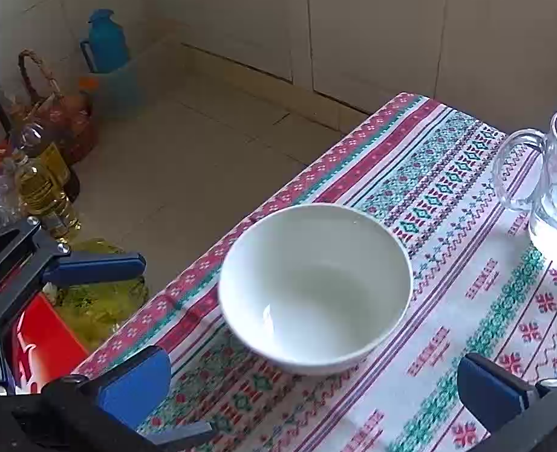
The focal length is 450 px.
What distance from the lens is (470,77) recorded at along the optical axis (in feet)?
2.838

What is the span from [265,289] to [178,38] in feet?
4.967

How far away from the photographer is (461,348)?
259 millimetres

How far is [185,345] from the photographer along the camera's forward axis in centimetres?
28.8

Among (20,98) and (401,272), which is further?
(20,98)

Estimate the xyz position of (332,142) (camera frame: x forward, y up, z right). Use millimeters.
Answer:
(1260, 237, 150)

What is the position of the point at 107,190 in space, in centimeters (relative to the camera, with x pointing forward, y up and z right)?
(125.0, 10.7, -49.9)

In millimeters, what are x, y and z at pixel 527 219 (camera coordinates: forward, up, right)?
(321, 8, 198)

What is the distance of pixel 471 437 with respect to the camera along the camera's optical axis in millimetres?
221

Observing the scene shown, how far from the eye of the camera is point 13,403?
0.259 ft

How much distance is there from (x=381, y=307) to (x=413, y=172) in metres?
0.149

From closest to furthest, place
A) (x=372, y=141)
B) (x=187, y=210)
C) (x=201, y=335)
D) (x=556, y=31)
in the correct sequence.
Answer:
(x=201, y=335)
(x=372, y=141)
(x=556, y=31)
(x=187, y=210)

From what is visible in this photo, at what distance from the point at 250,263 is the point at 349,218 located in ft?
0.219

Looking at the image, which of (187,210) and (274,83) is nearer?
(187,210)

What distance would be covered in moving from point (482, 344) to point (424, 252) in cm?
8.2

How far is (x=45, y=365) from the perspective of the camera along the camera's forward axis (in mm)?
432

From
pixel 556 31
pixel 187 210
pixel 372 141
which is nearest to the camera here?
pixel 372 141

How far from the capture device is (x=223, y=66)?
147.9cm

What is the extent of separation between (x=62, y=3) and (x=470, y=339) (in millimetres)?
1622

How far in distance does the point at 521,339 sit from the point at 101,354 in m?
0.285

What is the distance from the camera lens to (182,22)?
1482 mm

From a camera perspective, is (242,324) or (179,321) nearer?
(242,324)

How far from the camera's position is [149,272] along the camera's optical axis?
1052 mm
